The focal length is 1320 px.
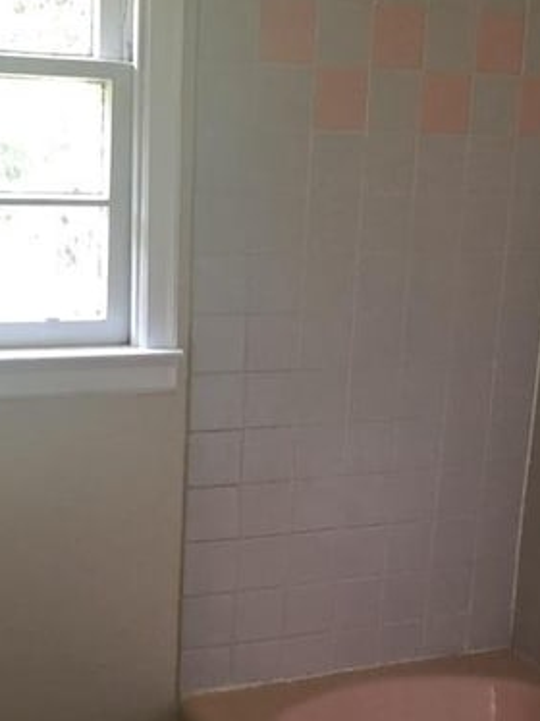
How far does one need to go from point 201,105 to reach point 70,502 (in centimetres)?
71

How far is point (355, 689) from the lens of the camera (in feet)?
8.29

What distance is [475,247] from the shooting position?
252cm

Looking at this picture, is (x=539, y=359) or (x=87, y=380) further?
(x=539, y=359)

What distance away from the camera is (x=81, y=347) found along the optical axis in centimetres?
227

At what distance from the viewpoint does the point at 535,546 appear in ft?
8.79

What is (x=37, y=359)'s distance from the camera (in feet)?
7.13

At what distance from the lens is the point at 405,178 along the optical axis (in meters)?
2.44

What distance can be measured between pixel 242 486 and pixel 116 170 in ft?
2.00

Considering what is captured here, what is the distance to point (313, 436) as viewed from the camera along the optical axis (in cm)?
246

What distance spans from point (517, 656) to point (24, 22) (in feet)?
5.15

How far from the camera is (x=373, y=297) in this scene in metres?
2.45

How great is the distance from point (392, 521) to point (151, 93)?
938 millimetres

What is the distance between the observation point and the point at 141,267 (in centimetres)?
227

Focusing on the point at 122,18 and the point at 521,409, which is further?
the point at 521,409

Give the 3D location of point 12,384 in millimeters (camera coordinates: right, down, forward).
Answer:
(-422, 40, 2168)

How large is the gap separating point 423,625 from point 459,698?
0.16m

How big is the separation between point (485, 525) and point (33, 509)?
0.94 meters

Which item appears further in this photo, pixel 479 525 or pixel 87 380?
pixel 479 525

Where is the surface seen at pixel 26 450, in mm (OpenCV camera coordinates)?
(-411, 152, 2221)

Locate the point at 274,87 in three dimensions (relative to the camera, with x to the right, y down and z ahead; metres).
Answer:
(0.01, -0.46, 2.30)
